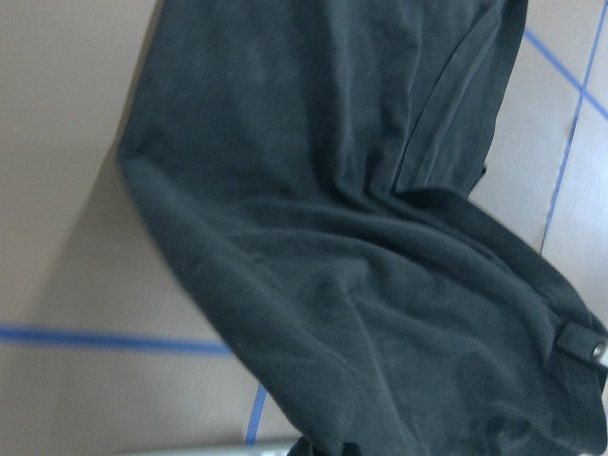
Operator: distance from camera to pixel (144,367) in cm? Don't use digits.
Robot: Twenty-nine centimetres
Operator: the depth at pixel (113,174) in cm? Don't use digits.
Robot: Twenty-nine centimetres
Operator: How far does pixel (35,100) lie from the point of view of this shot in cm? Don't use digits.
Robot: Twenty-seven centimetres
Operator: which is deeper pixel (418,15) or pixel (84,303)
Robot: Pixel (418,15)
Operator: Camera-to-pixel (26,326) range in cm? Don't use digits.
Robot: Twenty-six centimetres
